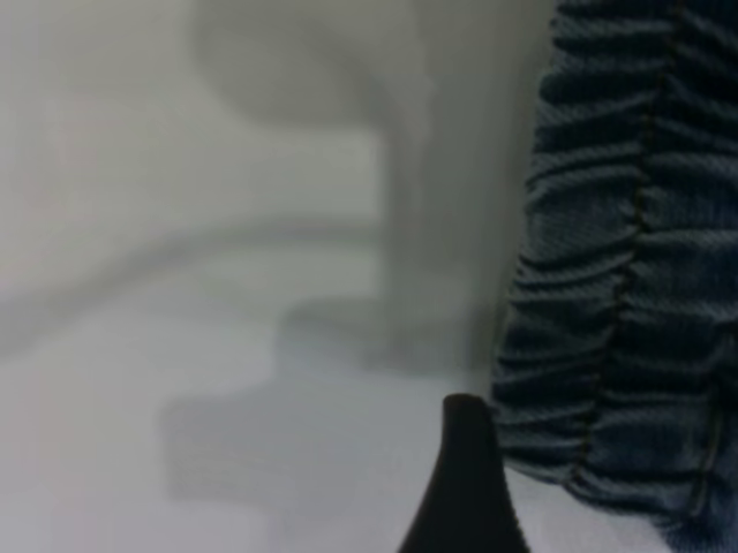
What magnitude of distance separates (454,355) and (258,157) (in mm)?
89

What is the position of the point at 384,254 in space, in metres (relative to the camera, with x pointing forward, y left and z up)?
(0.225, -0.002, 0.010)

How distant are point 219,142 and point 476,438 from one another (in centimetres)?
14.3

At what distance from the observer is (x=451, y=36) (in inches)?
8.54

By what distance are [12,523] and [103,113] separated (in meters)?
0.135

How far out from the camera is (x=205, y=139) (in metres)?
0.217

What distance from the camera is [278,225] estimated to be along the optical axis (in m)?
0.221

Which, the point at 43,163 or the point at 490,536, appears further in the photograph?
the point at 43,163

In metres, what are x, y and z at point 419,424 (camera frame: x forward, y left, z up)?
(0.233, -0.014, -0.046)

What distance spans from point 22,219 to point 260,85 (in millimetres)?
83

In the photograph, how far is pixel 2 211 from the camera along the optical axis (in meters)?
0.216

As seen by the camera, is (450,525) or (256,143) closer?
(450,525)

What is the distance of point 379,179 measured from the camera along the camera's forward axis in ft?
0.727

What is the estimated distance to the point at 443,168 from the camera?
8.73 inches

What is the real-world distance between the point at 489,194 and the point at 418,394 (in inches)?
2.72

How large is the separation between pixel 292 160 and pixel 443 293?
0.064 m

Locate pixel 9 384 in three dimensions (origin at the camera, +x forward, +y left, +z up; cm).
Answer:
(22.3, 11.5, -3.1)

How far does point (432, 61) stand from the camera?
0.218 m

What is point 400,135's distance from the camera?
220 mm

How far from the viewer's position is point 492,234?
22.6 centimetres

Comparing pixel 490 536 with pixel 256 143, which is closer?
pixel 490 536
